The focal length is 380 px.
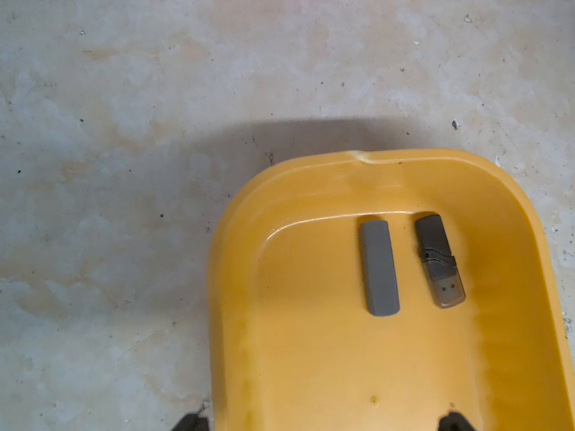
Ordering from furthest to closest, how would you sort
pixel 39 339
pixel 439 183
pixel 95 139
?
pixel 95 139 > pixel 39 339 > pixel 439 183

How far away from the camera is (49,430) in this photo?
0.220 meters

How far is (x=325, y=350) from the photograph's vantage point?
22.5cm

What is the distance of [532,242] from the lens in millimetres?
177

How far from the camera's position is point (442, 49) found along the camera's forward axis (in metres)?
0.266

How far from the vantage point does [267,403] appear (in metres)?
0.220

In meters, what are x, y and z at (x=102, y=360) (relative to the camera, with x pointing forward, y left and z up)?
(0.227, 0.101, -0.076)

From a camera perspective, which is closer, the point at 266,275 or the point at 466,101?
the point at 266,275

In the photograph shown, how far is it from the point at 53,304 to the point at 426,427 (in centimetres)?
22.6

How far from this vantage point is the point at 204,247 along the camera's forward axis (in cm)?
23.8

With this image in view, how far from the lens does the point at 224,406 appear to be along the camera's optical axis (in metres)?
0.168

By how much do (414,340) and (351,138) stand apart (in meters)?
0.129

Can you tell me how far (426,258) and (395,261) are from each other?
0.019 meters

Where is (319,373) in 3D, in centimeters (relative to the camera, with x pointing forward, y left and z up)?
(22.3, -2.0, -8.7)

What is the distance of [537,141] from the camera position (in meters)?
0.255

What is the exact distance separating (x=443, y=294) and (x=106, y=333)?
0.199 meters

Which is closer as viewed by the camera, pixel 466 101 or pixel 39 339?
pixel 39 339

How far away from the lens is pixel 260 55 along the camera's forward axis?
0.262 m

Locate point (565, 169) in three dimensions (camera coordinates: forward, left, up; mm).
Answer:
(251, -200, 31)

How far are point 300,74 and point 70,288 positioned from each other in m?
0.186

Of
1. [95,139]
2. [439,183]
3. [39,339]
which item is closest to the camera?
[439,183]

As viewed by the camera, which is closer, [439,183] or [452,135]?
[439,183]

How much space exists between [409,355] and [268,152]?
0.488 ft
